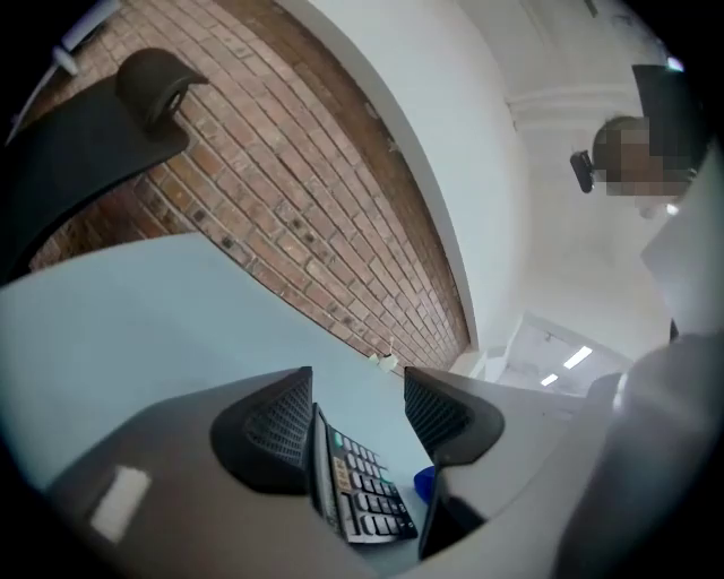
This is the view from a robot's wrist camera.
1. At what distance from the camera does point (206, 239) appear? (in centimeters)
Maybe 35.9 cm.
2. What is the depth value of point (354, 318)? (in centimeters)
It's 71.4 cm away.
3. I want to know how far point (487, 296) is from point (419, 223). (in centimeters)
78.5 cm
4. Is point (487, 296) at less than 200 cm from the camera? Write 1 for yes and 0 for no.
1
